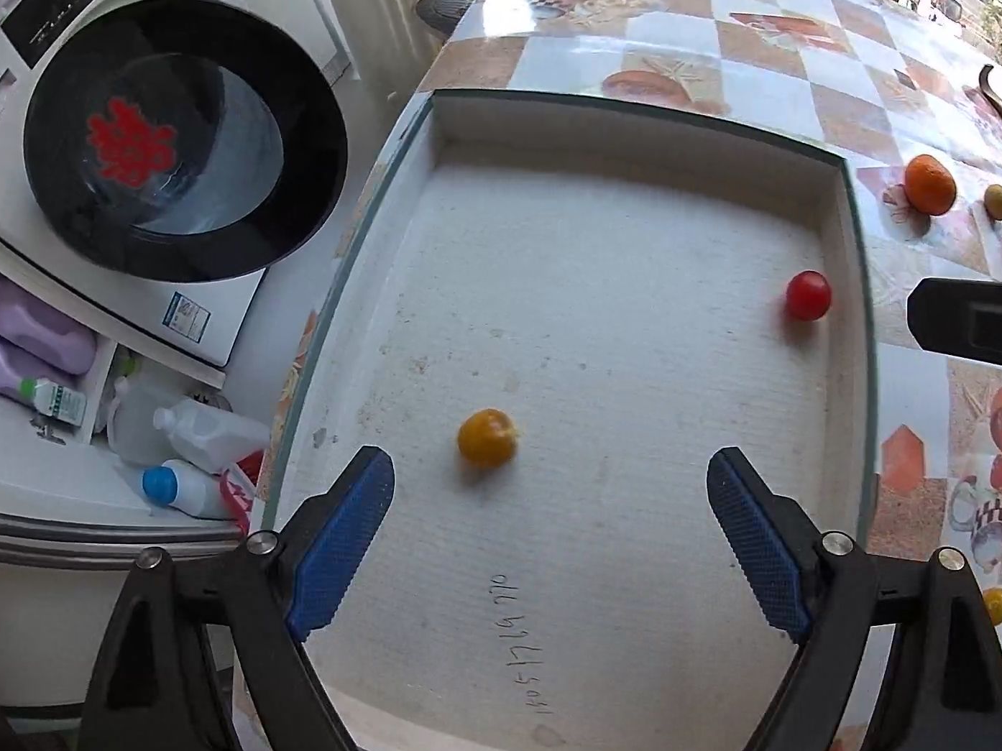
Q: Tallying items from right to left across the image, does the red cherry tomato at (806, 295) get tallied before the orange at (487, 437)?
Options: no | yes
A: yes
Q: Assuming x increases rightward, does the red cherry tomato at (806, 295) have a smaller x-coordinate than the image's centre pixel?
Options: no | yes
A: no
